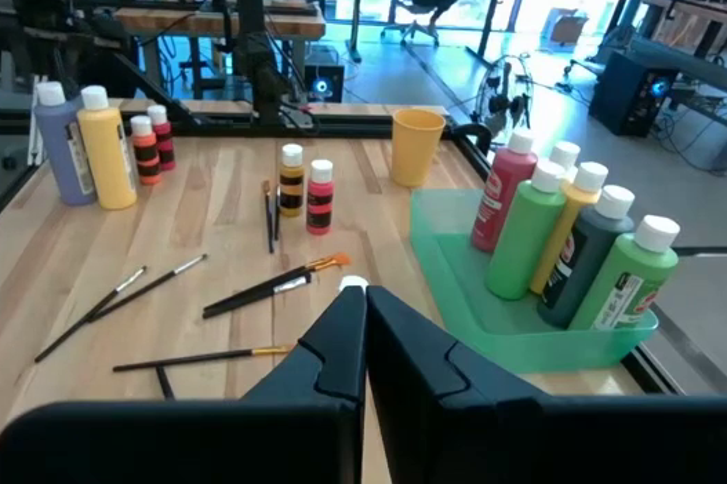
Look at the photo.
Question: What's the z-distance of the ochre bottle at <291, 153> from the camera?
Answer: 0.583 m

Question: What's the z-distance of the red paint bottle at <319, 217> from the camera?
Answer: 0.582 m

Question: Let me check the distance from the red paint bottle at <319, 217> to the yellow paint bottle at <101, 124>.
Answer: 0.295 m

